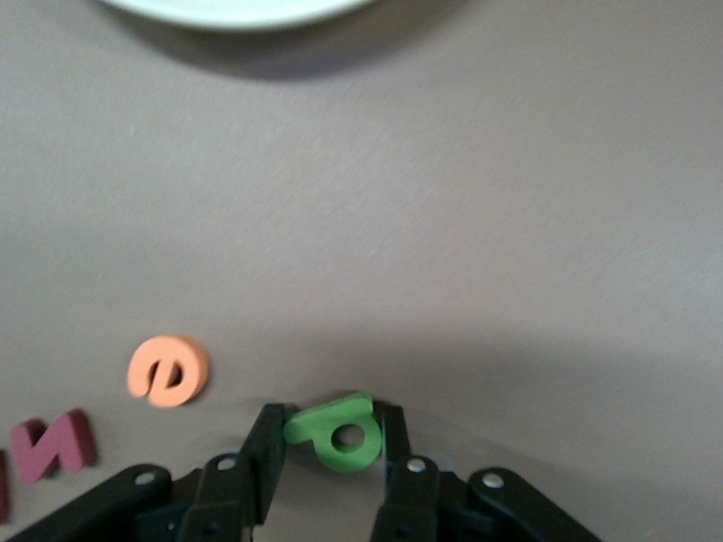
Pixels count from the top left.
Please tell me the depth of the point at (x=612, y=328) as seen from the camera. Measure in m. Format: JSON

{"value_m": 0.158}

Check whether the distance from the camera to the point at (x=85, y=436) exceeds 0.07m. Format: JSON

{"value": true}

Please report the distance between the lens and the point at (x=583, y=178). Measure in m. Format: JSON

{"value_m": 0.157}

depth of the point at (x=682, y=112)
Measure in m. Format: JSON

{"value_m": 0.156}

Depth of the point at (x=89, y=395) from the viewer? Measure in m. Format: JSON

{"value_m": 0.164}

